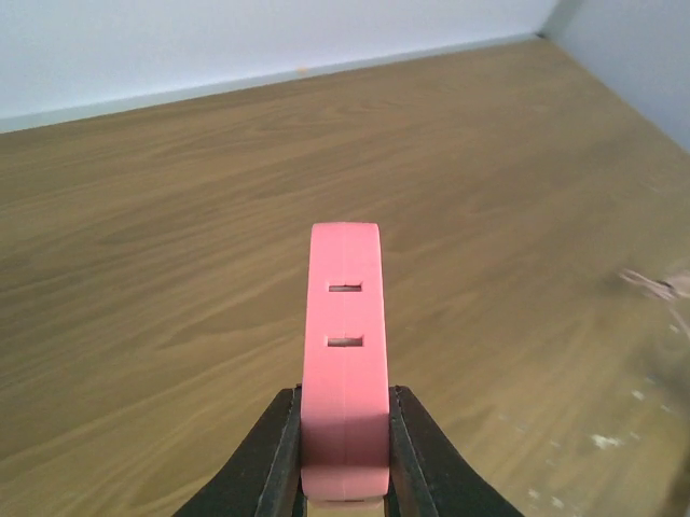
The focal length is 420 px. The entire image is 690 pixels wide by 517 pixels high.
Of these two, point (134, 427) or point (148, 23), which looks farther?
point (148, 23)

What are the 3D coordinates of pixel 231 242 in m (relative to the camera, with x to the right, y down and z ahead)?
(-0.087, -0.015, 0.327)

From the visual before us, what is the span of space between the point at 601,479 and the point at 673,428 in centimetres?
9.8

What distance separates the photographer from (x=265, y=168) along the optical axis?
1.241 ft

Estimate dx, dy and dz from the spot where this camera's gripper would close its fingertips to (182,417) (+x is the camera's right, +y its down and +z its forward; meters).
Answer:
(-0.097, 0.058, 0.156)

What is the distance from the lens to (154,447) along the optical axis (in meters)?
0.238

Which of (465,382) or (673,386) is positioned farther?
(673,386)

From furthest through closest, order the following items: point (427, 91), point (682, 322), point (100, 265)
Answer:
point (427, 91) → point (682, 322) → point (100, 265)

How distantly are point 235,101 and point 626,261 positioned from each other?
0.440 m

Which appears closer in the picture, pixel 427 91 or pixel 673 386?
pixel 673 386

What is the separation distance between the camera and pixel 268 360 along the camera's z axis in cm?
28.4

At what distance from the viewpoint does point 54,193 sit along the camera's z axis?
308mm

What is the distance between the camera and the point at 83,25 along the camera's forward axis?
1.056ft

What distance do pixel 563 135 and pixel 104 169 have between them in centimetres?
54.2

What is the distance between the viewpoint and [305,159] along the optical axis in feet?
1.306

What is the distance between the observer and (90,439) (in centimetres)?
23.2

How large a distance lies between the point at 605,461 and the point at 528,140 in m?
0.372

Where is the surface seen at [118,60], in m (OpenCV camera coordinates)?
(-0.194, -0.174, 0.360)

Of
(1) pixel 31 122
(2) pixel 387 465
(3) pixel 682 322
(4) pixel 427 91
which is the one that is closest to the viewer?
(2) pixel 387 465

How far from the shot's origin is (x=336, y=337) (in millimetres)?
85

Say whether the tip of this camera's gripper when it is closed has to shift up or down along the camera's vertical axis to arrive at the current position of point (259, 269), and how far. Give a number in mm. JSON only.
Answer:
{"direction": "up", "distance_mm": 29}

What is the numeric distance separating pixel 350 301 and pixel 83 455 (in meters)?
0.220

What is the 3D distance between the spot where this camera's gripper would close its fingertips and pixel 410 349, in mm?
231

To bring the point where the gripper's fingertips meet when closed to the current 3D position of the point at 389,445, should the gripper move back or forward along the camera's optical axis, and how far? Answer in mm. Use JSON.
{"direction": "back", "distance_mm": 19}

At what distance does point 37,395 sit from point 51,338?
0.034 meters

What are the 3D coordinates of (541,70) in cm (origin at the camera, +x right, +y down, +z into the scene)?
(30.8, -29.9, 65.0)

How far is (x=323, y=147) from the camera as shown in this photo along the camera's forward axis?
0.415m
